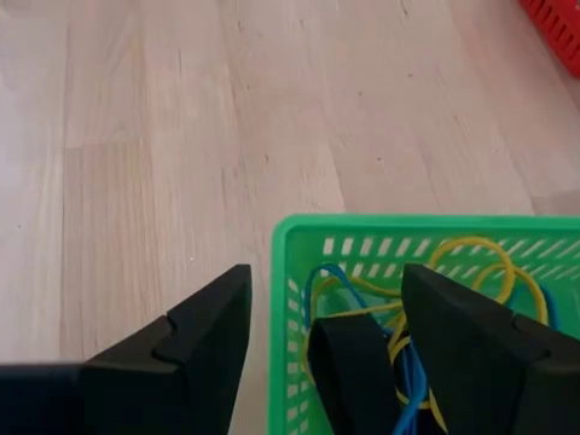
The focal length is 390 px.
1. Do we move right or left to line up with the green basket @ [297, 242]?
left
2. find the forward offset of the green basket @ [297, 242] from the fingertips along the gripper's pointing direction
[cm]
3.1
